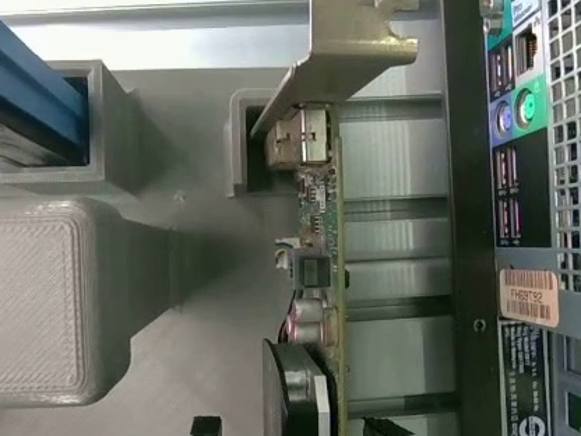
In this image, is the silver bracket at x=348, y=41 over 0.2 m away from the camera? Return a boolean. False
Which is closer to the camera if you compare point x=118, y=239 and point x=511, y=273? Point x=118, y=239.
depth from camera for point x=193, y=28
A rough figure will do. 0.22 m.
Farther one, point x=458, y=220 or point x=386, y=45? Point x=458, y=220.
